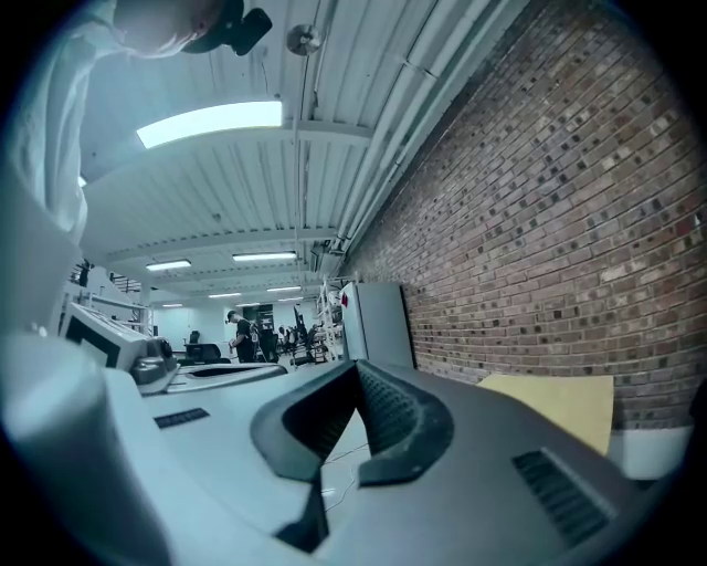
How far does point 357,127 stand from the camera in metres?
1.302

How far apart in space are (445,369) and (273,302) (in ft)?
11.893

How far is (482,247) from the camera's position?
35.86 inches

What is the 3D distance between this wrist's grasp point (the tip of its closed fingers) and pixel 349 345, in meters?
1.942

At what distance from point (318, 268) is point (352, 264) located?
836 millimetres

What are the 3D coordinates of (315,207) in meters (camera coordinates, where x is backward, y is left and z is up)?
(-2.412, 0.654, 1.074)

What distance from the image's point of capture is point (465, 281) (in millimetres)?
1067

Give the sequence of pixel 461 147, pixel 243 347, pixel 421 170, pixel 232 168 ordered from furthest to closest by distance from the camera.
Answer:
pixel 243 347, pixel 232 168, pixel 421 170, pixel 461 147

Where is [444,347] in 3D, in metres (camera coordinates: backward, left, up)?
(-1.288, -0.758, -0.619)

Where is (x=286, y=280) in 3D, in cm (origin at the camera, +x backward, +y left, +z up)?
(-364.3, 163.6, -8.0)

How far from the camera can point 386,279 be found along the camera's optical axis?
216.7 cm

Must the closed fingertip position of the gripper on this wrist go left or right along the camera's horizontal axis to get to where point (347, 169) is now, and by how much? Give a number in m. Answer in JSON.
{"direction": "left", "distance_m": 0.118}

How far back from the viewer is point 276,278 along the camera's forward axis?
3.580m

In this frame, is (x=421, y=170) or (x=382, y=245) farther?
(x=382, y=245)

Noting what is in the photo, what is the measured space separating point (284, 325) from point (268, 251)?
168.2 centimetres

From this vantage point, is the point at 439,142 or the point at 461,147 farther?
the point at 439,142

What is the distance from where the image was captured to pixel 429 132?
1.069m

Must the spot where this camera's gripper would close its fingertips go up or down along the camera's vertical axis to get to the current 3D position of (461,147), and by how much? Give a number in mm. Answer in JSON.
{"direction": "up", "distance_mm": 953}

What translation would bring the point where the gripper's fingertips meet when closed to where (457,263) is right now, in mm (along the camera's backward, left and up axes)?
(-1006, -744, 149)

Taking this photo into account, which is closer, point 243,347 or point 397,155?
point 397,155

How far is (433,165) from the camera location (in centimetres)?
114.7

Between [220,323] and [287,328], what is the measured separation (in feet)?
5.817

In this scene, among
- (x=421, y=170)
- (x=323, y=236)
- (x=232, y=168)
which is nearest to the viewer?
(x=421, y=170)

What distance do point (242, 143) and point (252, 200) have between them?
35.84 inches

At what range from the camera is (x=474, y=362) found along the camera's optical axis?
100.1 centimetres

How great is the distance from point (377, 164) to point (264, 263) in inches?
117.37

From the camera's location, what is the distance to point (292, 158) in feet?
5.012
